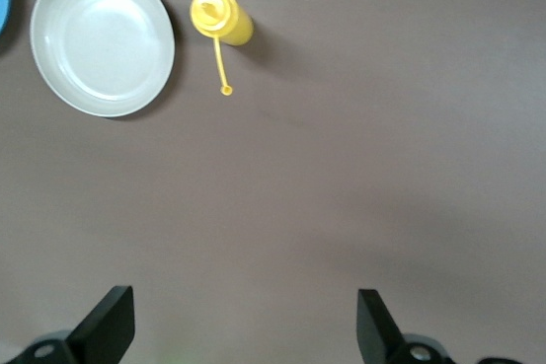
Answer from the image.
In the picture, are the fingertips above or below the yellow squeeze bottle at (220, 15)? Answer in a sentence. The fingertips appear below the yellow squeeze bottle at (220, 15) in the picture.
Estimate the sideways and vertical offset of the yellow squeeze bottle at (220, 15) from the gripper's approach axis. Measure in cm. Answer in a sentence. To center the yellow squeeze bottle at (220, 15) on the tool axis, the gripper moves 3.9 cm left and 17.4 cm up.
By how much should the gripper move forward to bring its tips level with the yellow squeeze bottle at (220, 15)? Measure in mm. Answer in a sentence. The forward distance from the fingertips along the tool axis to the yellow squeeze bottle at (220, 15) is 229 mm.
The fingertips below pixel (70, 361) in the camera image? No.
